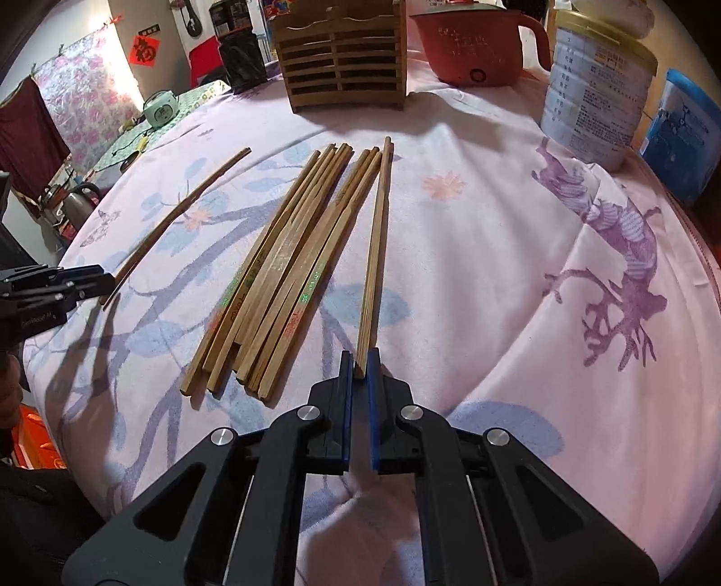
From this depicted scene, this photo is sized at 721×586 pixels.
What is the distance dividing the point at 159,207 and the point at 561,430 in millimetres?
368

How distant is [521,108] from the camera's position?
0.879 ft

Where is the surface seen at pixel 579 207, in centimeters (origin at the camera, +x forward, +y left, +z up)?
(17.2, -18.4, 6.8)

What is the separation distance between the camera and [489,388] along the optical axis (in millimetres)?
115

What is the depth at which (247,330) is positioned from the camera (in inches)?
5.54

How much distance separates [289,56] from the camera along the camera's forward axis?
22.9 centimetres

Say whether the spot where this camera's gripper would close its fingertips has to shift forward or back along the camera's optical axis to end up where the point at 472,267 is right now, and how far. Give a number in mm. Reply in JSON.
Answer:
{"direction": "forward", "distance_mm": 22}

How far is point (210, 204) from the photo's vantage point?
0.210 meters

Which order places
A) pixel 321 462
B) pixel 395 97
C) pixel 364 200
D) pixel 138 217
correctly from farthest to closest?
pixel 395 97 > pixel 138 217 > pixel 364 200 > pixel 321 462

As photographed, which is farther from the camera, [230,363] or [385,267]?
[385,267]

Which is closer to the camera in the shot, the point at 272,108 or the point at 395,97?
the point at 395,97

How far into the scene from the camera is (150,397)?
12.3 cm

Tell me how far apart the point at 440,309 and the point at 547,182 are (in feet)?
0.548

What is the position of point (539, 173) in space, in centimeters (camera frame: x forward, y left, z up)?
(19.6, -16.0, 10.3)

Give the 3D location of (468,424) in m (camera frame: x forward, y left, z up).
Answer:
(0.107, -0.048, -0.061)

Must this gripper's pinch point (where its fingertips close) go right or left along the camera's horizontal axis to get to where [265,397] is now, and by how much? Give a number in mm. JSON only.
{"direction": "left", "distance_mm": 47}

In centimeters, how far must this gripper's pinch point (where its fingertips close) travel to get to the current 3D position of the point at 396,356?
1.6

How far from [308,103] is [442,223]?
0.817 feet

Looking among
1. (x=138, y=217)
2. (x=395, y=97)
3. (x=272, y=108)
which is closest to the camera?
(x=138, y=217)

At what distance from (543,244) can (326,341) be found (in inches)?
5.94

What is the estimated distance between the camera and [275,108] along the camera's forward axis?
318mm

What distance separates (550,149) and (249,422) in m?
0.349

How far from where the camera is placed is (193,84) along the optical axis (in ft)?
5.711

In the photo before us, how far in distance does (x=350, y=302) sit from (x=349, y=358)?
1.45 inches

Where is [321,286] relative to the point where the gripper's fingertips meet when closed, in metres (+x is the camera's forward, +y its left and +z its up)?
(0.025, 0.024, 0.038)

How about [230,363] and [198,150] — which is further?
[198,150]

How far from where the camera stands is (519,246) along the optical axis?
15.5cm
